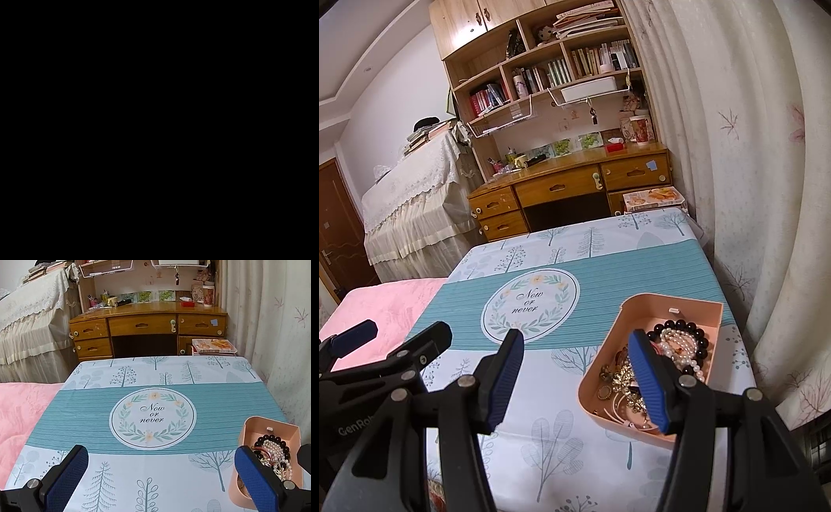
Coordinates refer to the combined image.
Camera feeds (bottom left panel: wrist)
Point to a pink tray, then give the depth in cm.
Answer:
(271, 424), 29.7 cm

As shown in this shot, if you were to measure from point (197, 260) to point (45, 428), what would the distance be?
4.508ft

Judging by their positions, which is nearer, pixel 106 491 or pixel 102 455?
pixel 106 491

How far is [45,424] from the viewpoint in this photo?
1.305ft

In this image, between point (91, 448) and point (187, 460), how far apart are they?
0.20 m

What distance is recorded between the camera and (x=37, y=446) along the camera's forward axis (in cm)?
33.7

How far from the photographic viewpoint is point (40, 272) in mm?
1106

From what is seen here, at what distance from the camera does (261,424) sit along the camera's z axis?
0.31 meters

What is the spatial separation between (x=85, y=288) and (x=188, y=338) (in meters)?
1.05

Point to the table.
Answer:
(149, 503)

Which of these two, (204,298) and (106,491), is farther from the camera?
(204,298)

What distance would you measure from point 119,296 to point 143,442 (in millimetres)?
1594

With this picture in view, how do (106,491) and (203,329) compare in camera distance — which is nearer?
(106,491)

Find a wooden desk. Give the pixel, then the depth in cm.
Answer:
(146, 325), 117.2 cm

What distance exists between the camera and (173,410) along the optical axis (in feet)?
1.35

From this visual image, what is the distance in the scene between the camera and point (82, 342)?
1285mm

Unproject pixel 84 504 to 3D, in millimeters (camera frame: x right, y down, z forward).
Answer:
(-126, 202, 230)

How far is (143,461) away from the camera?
0.30 meters

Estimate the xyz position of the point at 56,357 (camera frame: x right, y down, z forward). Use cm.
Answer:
(-82.5, -24.5, 127.1)

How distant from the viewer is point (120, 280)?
56.81 inches
